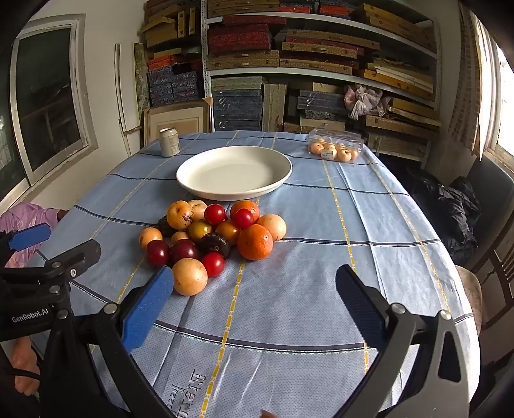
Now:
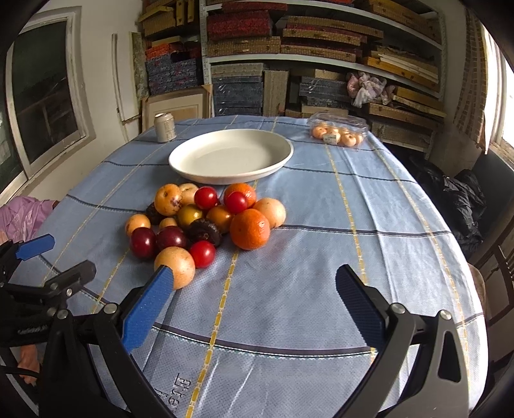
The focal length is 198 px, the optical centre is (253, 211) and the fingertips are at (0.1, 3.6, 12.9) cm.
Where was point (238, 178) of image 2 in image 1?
[243, 195]
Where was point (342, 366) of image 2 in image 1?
[338, 360]
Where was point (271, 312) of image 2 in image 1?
[276, 314]
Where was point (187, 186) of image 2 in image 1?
[196, 202]
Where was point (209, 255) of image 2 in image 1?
[219, 265]
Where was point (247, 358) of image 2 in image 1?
[255, 353]
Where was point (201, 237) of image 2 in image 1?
[212, 249]
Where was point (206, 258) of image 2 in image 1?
[217, 268]
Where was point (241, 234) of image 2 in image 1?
[248, 247]
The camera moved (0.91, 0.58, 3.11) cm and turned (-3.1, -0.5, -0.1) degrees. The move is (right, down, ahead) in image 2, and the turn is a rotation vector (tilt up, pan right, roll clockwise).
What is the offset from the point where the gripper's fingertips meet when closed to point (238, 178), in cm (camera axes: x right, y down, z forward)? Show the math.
In image 1: (243, 195)
Lens distortion: small
With the camera's turn undone = (243, 195) rotated by (3.1, 0.5, 0.1) degrees = (245, 184)
Parallax in x = 245 - 238 = 7 px, too small to triangulate
Estimated depth ≈ 31.0 cm
Right of the camera = (x - centre x) · depth / focal length = (238 - 253) · 31.0 / 198 = -2.3 cm
Down from the camera = (y - centre y) · depth / focal length = (178 - 211) · 31.0 / 198 = -5.2 cm
Offset = (right, down, depth) - fingertips = (-2.3, -5.2, 31.0) - (0.1, 3.6, 12.9) = (-2.4, -8.8, 18.1) cm
Would closing now pinch that exact spot? no
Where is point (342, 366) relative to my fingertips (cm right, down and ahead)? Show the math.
In image 1: (338, 360)
Lens distortion: too large to triangulate
Estimated depth ≈ 12.7 cm
Right of the camera ≈ 8.2 cm
Down from the camera ≈ 14.3 cm
Offset = (right, down, depth) - fingertips = (8.2, 14.3, 12.7) - (0.1, 3.6, 12.9) = (8.1, 10.7, -0.2) cm
Would closing now pinch that exact spot? no
